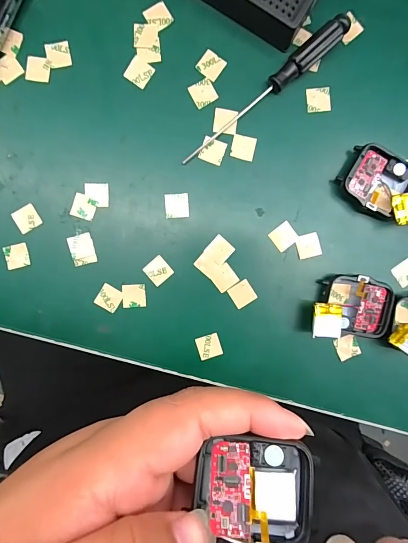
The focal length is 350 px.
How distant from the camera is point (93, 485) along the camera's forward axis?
0.110 meters

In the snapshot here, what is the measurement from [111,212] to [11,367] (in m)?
0.265

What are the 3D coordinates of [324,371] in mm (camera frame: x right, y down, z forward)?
(83, 68, 240)

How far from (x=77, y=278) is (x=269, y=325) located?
13.3 cm

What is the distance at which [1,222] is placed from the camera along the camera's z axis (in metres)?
0.230

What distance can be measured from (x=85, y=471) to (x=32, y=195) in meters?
0.181

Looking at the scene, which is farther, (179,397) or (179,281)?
(179,281)

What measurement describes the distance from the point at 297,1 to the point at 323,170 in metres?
0.103

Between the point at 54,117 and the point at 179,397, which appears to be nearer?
the point at 179,397

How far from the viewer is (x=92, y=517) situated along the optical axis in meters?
0.107

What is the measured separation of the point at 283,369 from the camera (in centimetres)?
23.9

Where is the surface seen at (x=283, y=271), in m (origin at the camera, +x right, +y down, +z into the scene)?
(0.054, 0.000, 0.237)

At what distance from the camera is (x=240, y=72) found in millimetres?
229

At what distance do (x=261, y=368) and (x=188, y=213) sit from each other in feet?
0.381

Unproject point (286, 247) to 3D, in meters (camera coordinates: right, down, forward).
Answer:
(0.055, -0.016, 0.235)

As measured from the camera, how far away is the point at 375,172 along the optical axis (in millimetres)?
226

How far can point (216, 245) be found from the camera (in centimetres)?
23.4

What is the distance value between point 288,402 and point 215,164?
167 millimetres

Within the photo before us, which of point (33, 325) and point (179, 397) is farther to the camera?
point (33, 325)

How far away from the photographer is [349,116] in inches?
9.21

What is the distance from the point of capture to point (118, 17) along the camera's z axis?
8.90 inches
